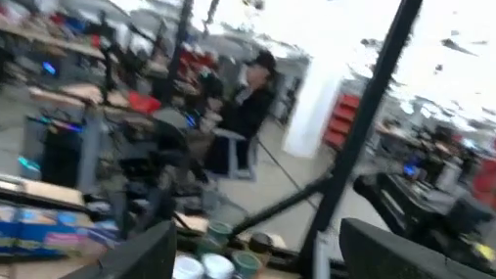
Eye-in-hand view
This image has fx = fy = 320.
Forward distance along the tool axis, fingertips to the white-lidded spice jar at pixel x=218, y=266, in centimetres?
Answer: 28.9
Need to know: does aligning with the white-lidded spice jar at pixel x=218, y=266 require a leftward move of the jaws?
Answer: Yes
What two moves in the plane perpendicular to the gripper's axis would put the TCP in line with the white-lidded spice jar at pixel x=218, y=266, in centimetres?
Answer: 2.2 left / 22.1 down
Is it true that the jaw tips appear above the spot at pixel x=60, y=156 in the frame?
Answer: No
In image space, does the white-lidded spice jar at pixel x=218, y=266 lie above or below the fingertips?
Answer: Below
